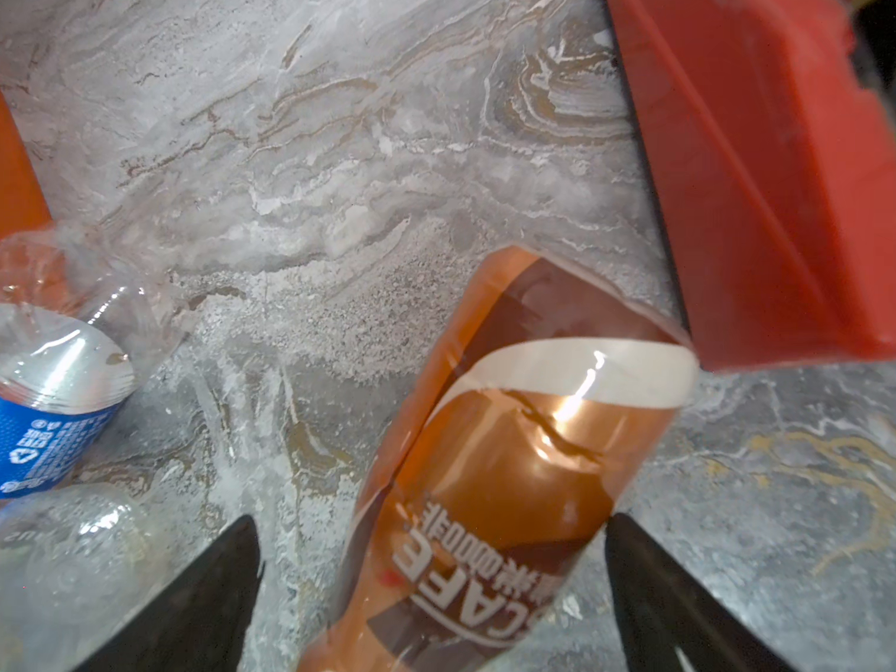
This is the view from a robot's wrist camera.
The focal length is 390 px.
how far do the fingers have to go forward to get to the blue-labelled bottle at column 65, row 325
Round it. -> Roughly 6 cm
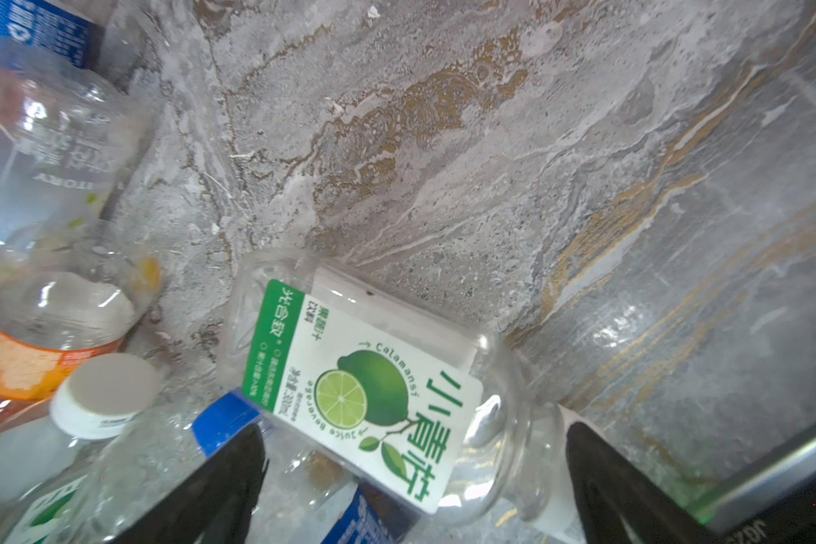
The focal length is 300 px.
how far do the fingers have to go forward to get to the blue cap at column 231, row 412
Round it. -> Roughly 3 cm
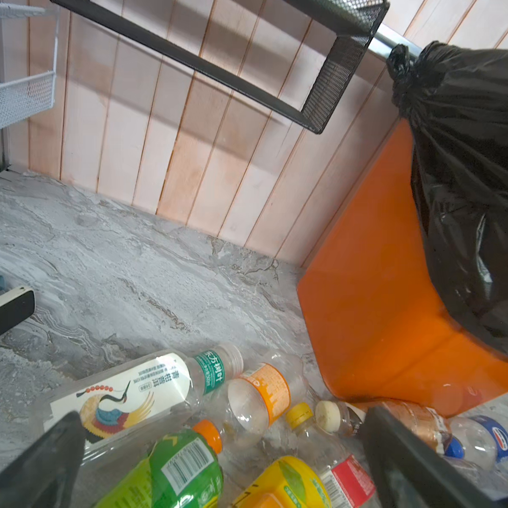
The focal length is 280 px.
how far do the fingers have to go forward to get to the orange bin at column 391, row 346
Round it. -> Roughly 19 cm
